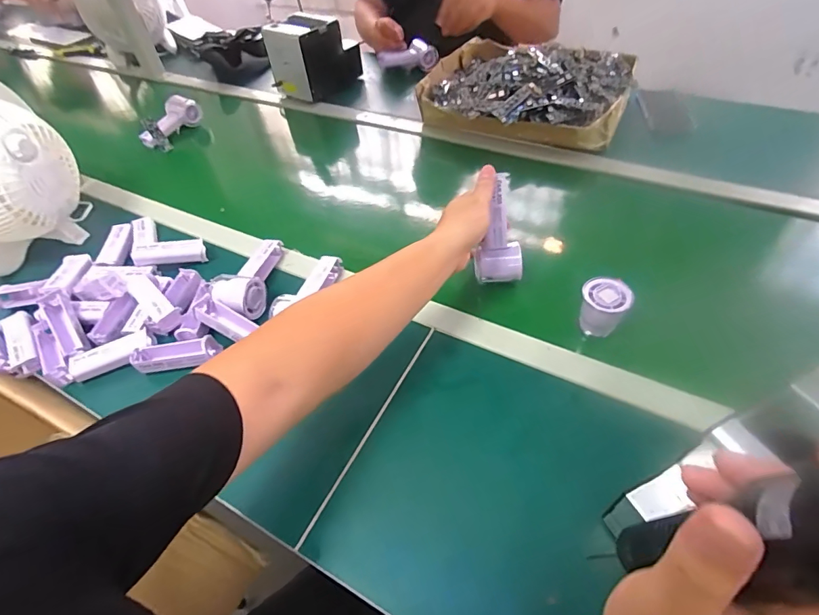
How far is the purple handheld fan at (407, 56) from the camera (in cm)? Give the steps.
Edges: (377, 53), (438, 58)
Actual size: about 15.2 cm
Size in pixels = sqrt((438 - 377)^2 + (58 - 53)^2) = 61 px
Focal length: about 440 px
Depth = focal length * actual size / size in pixels = 440 * 15.2 / 61 = 109.6 cm
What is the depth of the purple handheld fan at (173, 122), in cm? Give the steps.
Edges: (145, 146), (194, 100)
Actual size: about 15.6 cm
Size in pixels = sqrt((194 - 145)^2 + (146 - 100)^2) = 67 px
Depth = focal length * actual size / size in pixels = 440 * 15.6 / 67 = 102.4 cm
